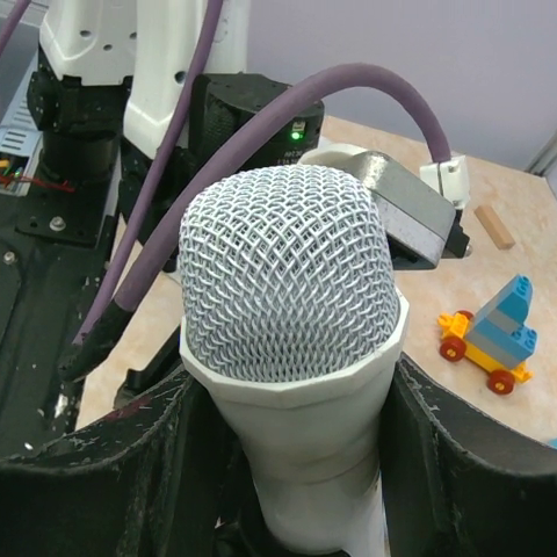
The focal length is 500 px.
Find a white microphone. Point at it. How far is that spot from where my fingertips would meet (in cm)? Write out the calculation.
Where the fingertips would meet: at (303, 351), depth: about 14.9 cm
White microphone: at (294, 302), depth: about 8.6 cm
Forward = object depth - fingertip depth = 8.6 - 14.9 = -6.3 cm
Right of the fingertips: about 0.0 cm
Down from the fingertips: about -1.7 cm
Straight-line distance = sqrt(forward^2 + right^2 + down^2) = sqrt((-6.3)^2 + 0.0^2 + (-1.7)^2) = 6.5 cm
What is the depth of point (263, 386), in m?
0.09
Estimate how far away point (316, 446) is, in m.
0.10
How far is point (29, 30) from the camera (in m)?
0.63
